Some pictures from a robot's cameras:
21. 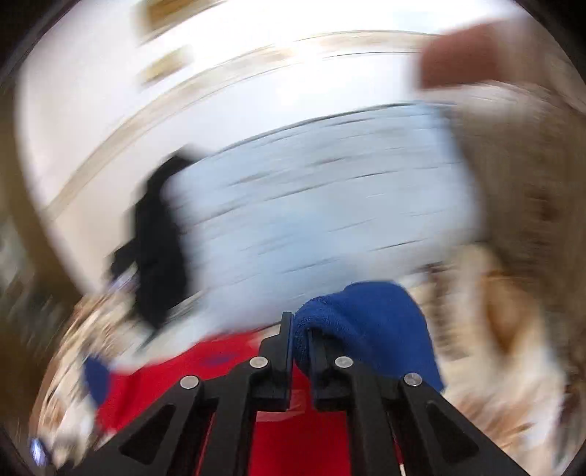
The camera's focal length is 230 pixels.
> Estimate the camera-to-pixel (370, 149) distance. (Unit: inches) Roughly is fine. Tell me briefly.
Roughly 14 in from the viewpoint.
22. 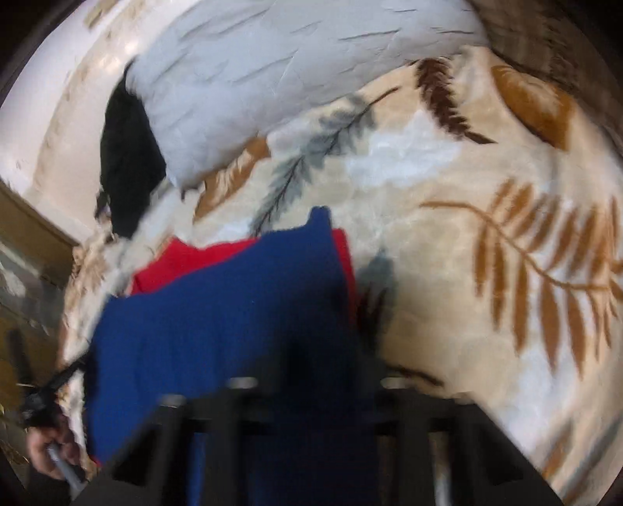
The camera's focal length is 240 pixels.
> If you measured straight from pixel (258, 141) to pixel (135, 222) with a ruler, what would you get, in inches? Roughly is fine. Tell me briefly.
It comes to 14 in.
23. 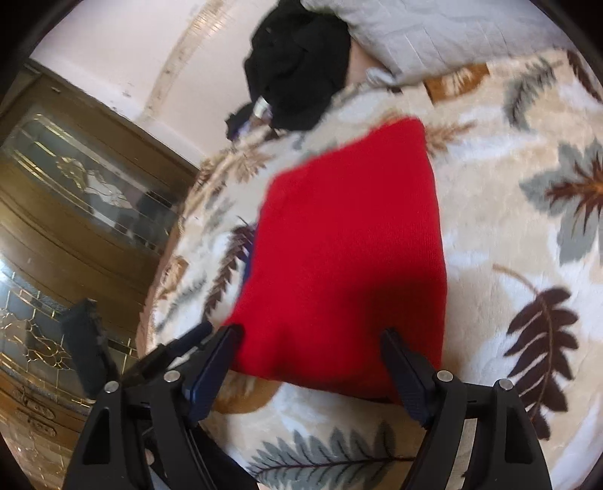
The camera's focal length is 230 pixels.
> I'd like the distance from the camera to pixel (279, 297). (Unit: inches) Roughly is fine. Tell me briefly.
Somewhere near 8 in.
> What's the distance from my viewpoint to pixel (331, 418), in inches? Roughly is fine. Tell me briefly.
Its depth is about 6 in.
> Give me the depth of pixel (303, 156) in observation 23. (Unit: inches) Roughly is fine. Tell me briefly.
15 in, roughly.
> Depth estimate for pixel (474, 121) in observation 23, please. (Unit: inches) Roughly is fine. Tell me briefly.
Pixel (474, 121) in observation 23 sits about 7 in away.
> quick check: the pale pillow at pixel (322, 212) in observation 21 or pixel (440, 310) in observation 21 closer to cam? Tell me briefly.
Pixel (440, 310) in observation 21 is closer.
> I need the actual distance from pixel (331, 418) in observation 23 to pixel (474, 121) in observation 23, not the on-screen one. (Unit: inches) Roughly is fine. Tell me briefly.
About 13 in.
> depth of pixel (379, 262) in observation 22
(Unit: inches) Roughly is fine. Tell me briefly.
It's 6 in away.
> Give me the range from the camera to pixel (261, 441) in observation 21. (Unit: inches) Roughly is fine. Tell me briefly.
Somewhere near 8 in.
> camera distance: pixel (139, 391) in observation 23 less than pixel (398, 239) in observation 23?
yes
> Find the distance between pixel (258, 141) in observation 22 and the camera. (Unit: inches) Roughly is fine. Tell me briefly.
Approximately 10 in.
